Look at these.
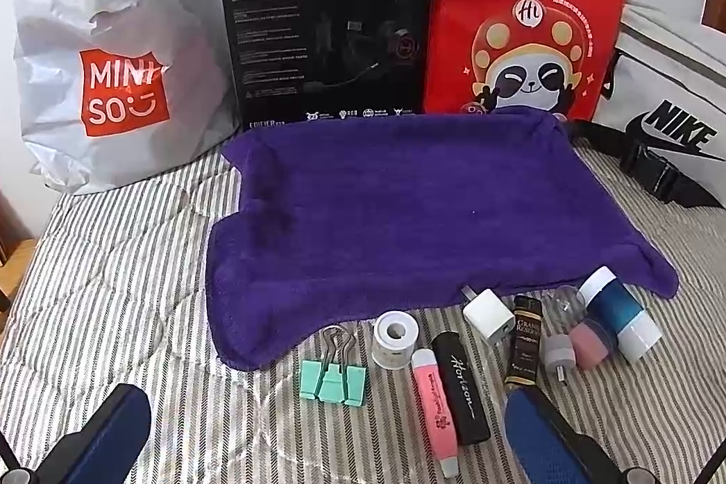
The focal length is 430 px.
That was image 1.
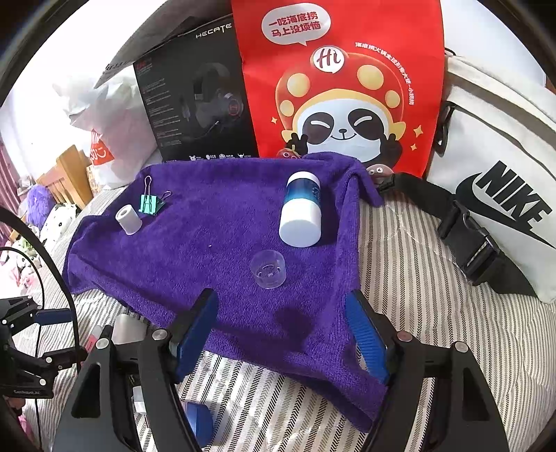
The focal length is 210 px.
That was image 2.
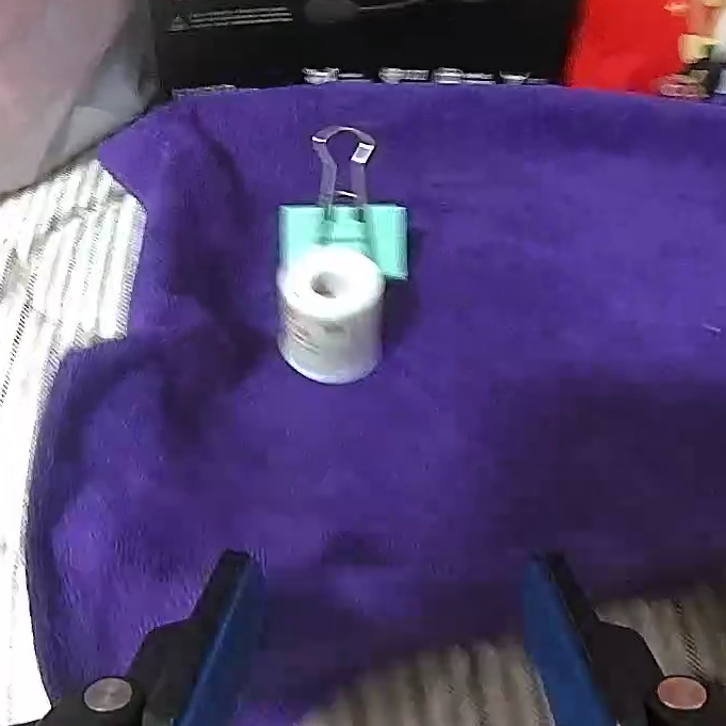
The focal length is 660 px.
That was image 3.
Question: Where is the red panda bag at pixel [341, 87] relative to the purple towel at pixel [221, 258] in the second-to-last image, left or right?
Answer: right

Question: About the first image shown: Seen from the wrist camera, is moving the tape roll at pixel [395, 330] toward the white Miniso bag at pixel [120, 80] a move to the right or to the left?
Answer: left

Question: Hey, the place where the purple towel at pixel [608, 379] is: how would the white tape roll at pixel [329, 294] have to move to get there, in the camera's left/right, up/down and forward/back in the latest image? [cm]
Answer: right 9.0 cm; down 2.5 cm; forward 1.8 cm

